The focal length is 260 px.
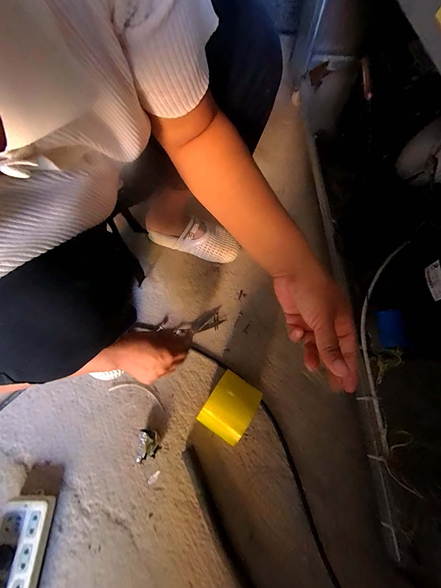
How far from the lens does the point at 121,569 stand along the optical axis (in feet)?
1.388

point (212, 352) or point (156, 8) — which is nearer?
point (156, 8)

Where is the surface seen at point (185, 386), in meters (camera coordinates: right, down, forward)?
(-0.075, 0.197, 0.550)

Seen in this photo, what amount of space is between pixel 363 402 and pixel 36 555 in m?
0.585

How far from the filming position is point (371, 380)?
444 mm

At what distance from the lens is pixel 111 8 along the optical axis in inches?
5.63

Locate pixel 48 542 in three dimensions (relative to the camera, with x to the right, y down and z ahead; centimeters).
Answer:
(-28.5, 41.1, 42.7)

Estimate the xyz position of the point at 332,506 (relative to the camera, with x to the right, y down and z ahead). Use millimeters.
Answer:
(209, 395, 481)

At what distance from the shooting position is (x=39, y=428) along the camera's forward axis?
19.93 inches

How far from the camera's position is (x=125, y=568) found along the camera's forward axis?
42.3cm

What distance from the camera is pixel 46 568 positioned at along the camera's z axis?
411 millimetres

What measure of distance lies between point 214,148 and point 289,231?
0.414 feet

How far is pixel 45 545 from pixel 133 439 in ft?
0.632

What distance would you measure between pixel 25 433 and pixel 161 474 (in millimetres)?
278

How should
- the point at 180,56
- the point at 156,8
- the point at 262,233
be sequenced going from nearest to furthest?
1. the point at 156,8
2. the point at 180,56
3. the point at 262,233

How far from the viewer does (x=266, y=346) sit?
0.589 meters

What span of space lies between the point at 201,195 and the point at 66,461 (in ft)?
1.774

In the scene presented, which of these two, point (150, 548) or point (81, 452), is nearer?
point (150, 548)

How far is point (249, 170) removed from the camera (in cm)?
29.1

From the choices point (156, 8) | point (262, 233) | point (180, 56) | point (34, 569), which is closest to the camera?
point (156, 8)

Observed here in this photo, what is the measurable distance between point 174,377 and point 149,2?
0.539 meters

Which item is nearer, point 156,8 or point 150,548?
point 156,8

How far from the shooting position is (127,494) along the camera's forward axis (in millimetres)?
466
